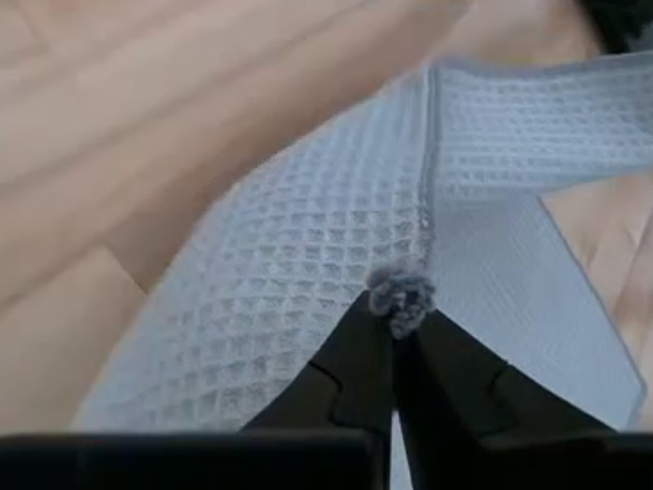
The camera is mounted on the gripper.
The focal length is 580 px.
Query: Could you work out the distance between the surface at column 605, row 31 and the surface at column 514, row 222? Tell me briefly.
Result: Best guess: 31.6 centimetres.
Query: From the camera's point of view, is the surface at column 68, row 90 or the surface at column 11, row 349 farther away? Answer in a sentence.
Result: I'd go with the surface at column 68, row 90.
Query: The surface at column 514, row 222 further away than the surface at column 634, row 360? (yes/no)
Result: No.
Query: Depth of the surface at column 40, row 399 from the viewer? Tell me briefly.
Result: Maybe 18.7 centimetres.
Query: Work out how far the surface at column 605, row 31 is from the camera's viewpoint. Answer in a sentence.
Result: It's roughly 56.5 centimetres from the lens.
